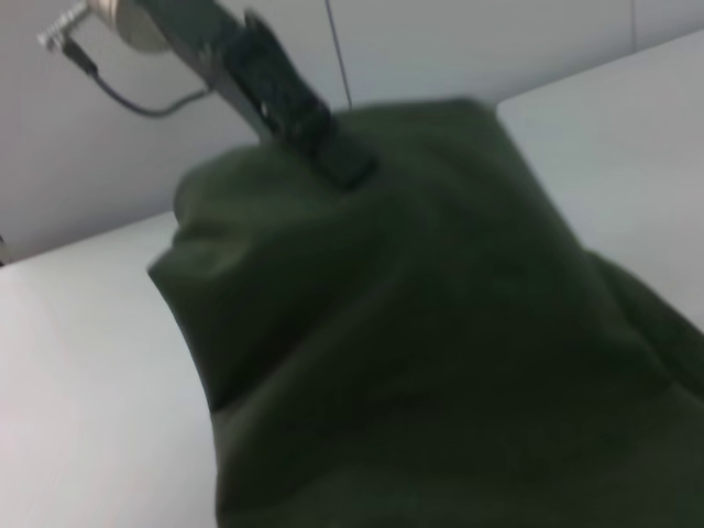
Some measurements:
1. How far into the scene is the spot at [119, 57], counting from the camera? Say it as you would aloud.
Sixty-seven centimetres.
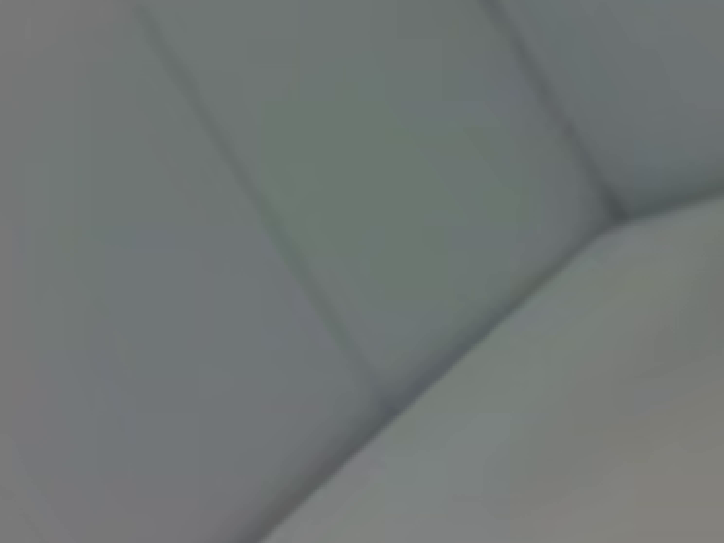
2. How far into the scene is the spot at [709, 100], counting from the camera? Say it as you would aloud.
One hundred fifteen centimetres.
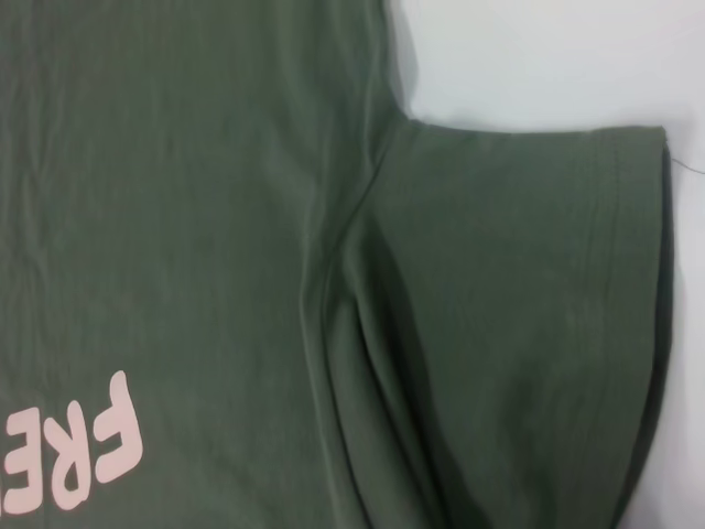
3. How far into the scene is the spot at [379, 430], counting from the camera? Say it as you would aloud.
Twenty-two centimetres.
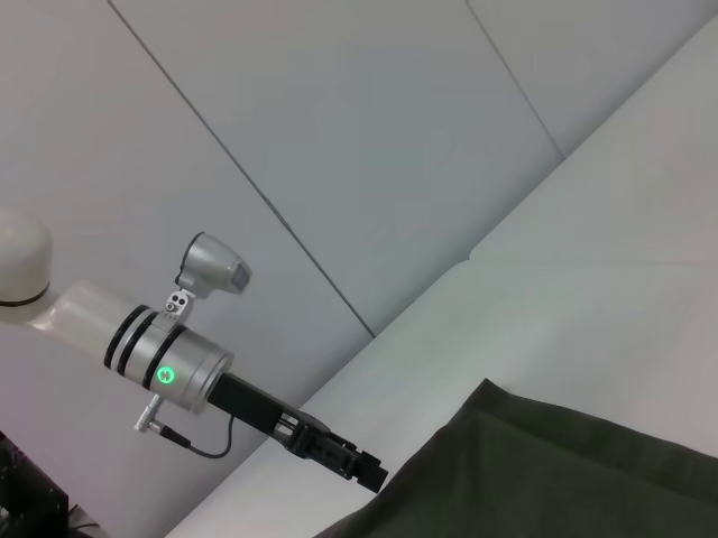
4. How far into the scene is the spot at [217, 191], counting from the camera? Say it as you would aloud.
Eighty-three centimetres.
